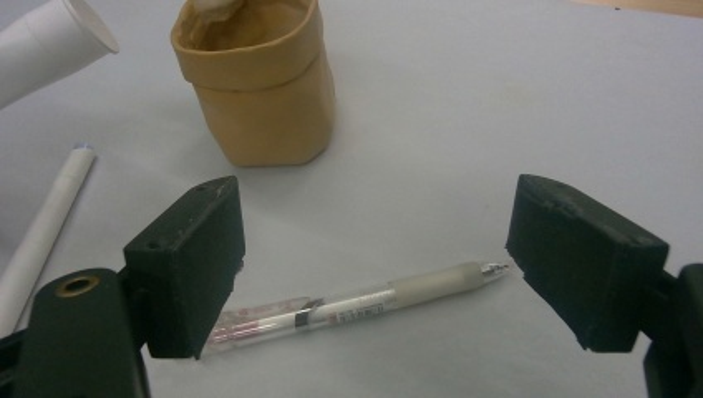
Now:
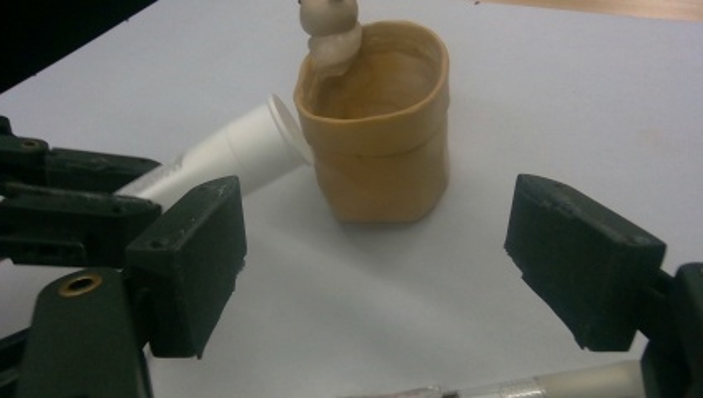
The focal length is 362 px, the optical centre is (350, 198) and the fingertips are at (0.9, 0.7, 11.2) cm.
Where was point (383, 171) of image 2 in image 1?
[261, 108]
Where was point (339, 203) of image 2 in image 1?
[228, 145]
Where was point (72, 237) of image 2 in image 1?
out of view
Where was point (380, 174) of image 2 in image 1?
[259, 111]
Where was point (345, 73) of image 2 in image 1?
[229, 19]
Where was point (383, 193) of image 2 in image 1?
[266, 131]
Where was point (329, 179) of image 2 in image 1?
[215, 121]
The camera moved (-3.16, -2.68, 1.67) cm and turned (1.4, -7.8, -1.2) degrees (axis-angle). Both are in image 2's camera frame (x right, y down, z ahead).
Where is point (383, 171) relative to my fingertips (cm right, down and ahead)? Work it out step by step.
Match in image 1: (261, 108)
Lens distortion: small
Corrected for the turn = (261, 108) rotated by (-1.4, 7.8, 1.2) degrees = (314, 118)
Shift in x = 314 − 383 = -69 px
Pixels from centre = 314 − 350 = -36 px
Depth = (focal length × move right − pixels from centre × move ahead) / shift = (362 × (-3.16) − (-36) × 1.67) / (-69) = (-1143.92 − (-60.12)) / (-69) = -1083.8 / (-69) = 15.7 cm
Right of the camera = (x − centre x) × depth / focal length = (383 − 350) × 15.7 / 362 = 1.4 cm
Down from the camera = (y − centre y) × depth / focal length = (171 − 198) × 15.7 / 362 = -1.2 cm
Offset = (right, down, depth) − fingertips = (1.4, -1.2, 15.7) − (0.9, 0.7, 11.2) = (0.5, -1.9, 4.5) cm
Between the fingers? no
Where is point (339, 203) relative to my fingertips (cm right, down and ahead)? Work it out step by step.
Match in image 1: (228, 145)
Lens distortion: small
Corrected for the turn = (228, 145) rotated by (-1.4, 7.8, 1.2) degrees = (282, 154)
Shift in x = 282 − 339 = -57 px
Pixels from centre = 282 − 350 = -68 px
Depth = (focal length × move right − pixels from centre × move ahead) / shift = (362 × (-3.16) − (-68) × 1.67) / (-57) = (-1143.92 − (-113.56)) / (-57) = -1030.36 / (-57) = 18.1 cm
Right of the camera = (x − centre x) × depth / focal length = (339 − 350) × 18.1 / 362 = -0.6 cm
Down from the camera = (y − centre y) × depth / focal length = (203 − 198) × 18.1 / 362 = 0.2 cm
Offset = (right, down, depth) − fingertips = (-0.6, 0.2, 18.1) − (0.9, 0.7, 11.2) = (-1.5, -0.5, 6.9) cm
Between the fingers? no
